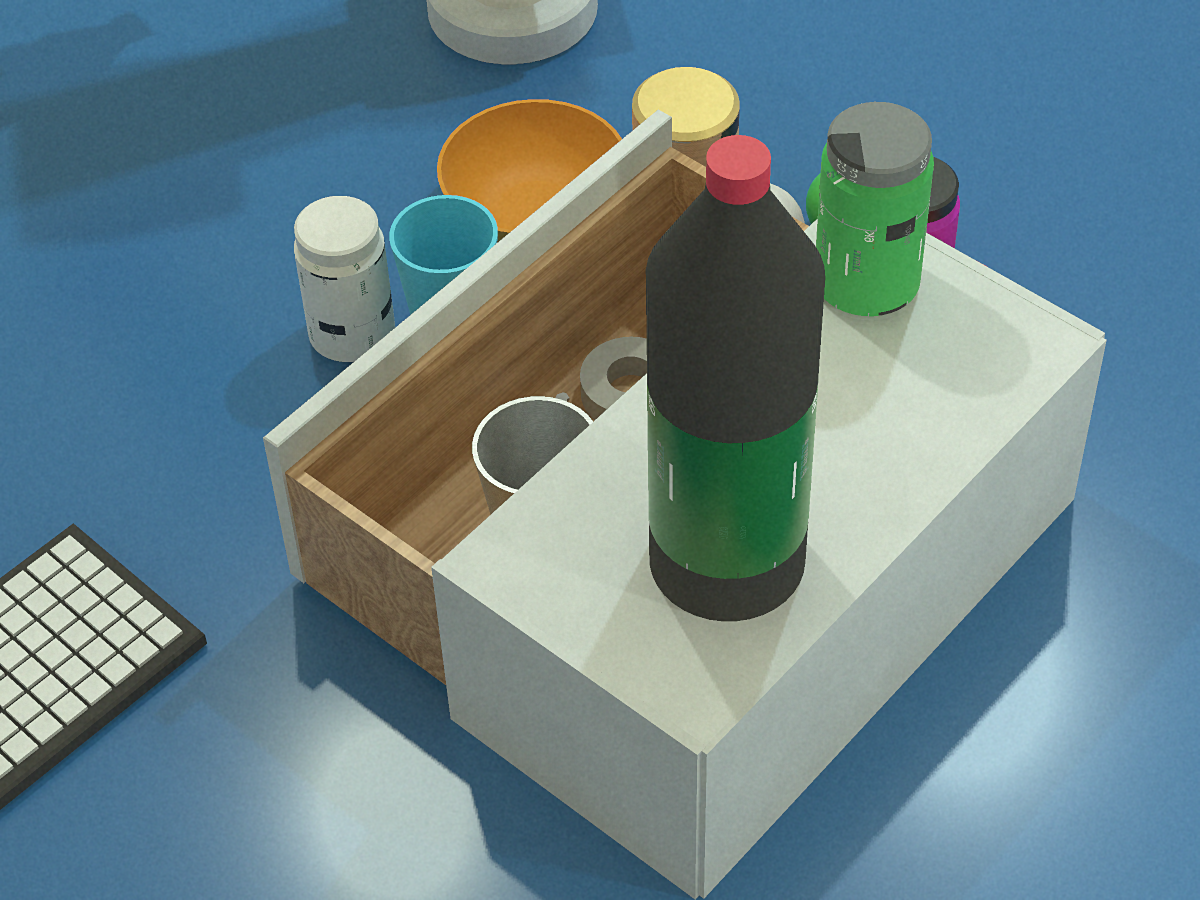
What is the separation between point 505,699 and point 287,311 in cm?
41.4

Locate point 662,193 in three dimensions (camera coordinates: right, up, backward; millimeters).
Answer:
(42, 172, -1654)

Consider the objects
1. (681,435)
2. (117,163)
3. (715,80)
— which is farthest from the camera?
(117,163)

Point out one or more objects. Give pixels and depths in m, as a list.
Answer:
- jar (874,207): 1.418 m
- bowl (521,156): 1.799 m

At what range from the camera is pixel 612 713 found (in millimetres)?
1342

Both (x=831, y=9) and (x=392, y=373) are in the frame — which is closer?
(x=392, y=373)

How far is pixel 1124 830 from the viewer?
1.45m

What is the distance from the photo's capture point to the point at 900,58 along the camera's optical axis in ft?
6.15

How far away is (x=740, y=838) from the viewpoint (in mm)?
1420

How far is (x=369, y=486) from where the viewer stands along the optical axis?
154.8 centimetres

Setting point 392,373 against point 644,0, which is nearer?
point 392,373

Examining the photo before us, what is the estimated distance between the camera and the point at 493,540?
1.40m

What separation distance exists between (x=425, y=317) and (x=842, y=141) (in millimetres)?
284

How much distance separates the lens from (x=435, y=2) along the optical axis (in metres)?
1.88

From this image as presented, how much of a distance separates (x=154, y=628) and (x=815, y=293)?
546 millimetres

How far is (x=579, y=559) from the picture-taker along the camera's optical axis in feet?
4.55

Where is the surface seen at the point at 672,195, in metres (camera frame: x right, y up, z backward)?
(0.049, 0.172, -1.665)

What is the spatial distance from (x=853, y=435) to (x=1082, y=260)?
37.6cm
